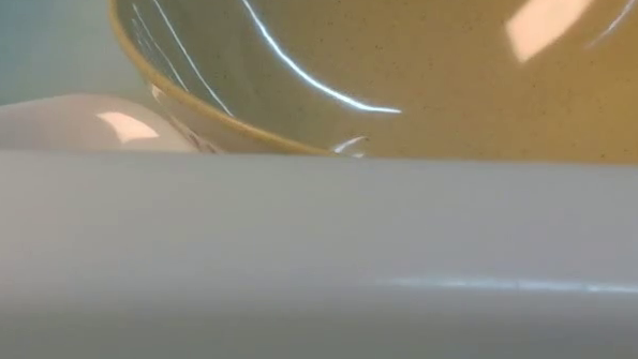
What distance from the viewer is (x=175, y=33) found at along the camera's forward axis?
358 millimetres

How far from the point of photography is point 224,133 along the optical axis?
253mm

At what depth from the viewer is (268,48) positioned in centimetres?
39.6

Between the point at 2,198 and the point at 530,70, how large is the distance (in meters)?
0.304

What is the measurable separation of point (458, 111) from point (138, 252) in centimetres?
29.0

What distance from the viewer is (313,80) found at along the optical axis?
0.406m

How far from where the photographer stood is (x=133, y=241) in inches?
5.38

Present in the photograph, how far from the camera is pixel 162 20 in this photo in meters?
0.351

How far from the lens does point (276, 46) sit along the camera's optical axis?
15.69 inches

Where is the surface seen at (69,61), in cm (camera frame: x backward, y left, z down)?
(-46.8, 12.1, -5.7)

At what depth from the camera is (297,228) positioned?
139 millimetres

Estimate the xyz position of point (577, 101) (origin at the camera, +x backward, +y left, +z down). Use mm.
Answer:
(-389, -100, -30)

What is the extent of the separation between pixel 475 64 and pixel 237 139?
0.622 ft

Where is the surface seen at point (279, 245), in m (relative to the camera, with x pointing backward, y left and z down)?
(-0.138, 0.006, 0.010)

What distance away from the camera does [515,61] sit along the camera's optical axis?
16.20 inches

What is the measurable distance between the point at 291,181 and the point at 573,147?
258 millimetres
